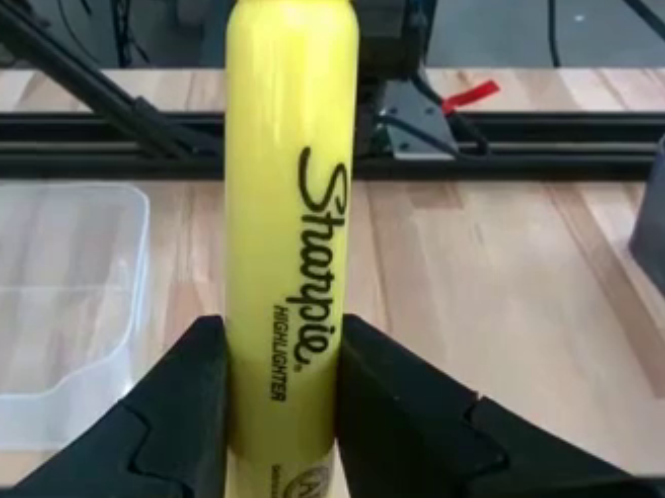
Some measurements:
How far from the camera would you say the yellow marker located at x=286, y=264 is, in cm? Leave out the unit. 8.6
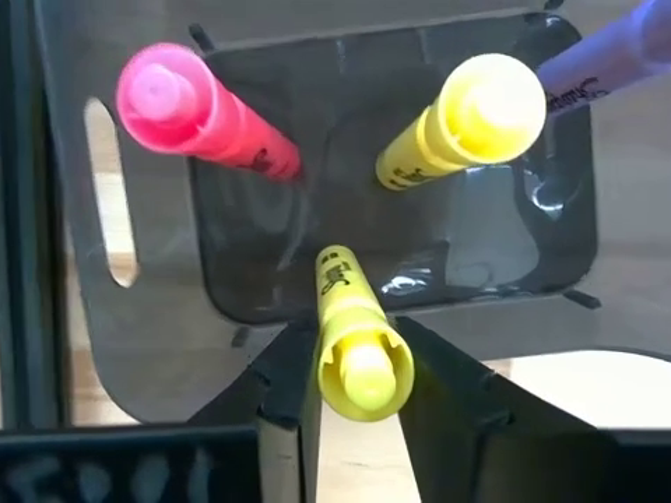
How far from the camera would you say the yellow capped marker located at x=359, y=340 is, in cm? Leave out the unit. 8.8
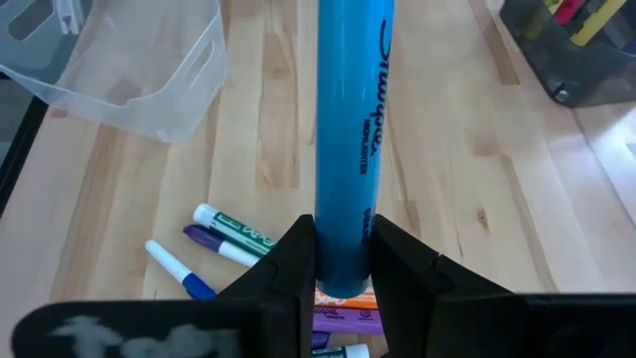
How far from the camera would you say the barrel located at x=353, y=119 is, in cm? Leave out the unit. 7.5
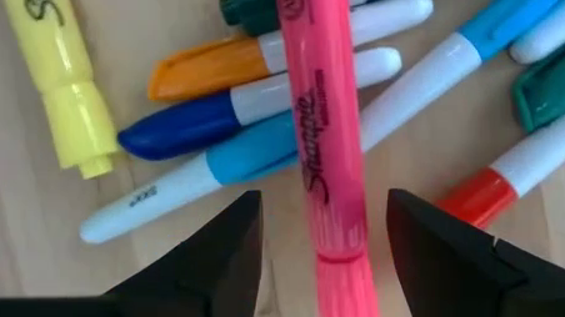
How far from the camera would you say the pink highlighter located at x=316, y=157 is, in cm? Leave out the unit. 10.6
